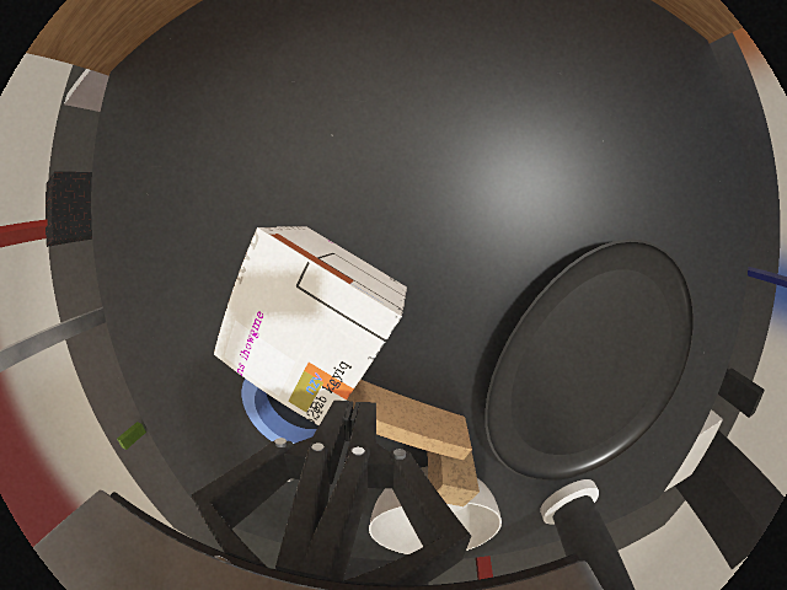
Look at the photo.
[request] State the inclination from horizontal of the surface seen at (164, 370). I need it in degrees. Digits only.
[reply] 0
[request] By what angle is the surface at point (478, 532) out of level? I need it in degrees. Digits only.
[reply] 85
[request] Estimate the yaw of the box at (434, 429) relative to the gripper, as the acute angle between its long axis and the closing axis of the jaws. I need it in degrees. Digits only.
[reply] 21
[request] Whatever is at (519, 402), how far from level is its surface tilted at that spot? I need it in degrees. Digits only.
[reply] 0
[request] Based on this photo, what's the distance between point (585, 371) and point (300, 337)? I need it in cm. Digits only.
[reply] 25.1
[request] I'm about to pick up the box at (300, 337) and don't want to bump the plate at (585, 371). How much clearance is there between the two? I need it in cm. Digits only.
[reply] 8.5
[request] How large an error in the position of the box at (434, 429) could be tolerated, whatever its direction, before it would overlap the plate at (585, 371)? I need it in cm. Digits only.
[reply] 1.6
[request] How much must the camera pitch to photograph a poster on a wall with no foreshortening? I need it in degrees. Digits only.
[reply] 76
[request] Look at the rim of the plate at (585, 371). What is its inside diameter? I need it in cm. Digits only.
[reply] 26.9
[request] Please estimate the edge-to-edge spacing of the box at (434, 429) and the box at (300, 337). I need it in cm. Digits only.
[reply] 0.4
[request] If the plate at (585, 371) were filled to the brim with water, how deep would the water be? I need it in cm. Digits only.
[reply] 1.6
